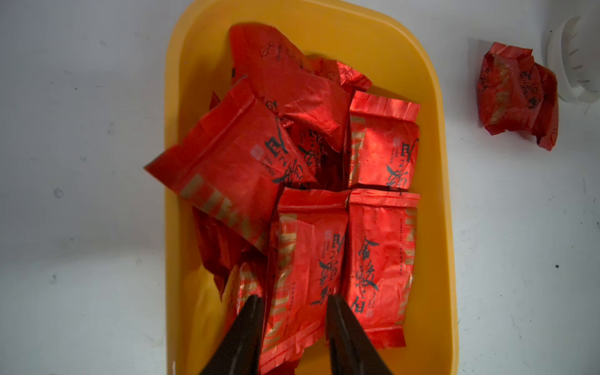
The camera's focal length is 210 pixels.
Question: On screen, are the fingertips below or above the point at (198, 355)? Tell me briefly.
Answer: In the picture, the fingertips are above the point at (198, 355).

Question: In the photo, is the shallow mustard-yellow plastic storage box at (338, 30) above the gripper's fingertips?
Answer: Yes.

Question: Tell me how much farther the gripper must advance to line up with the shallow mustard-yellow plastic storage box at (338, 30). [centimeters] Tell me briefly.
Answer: 9.7cm from the fingertips.

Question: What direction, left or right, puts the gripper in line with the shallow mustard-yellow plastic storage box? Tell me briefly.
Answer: Right, that's it.

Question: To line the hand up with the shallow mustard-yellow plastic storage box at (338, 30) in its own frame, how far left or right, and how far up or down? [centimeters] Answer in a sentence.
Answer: Go 2.6cm to the right and 10.9cm up.

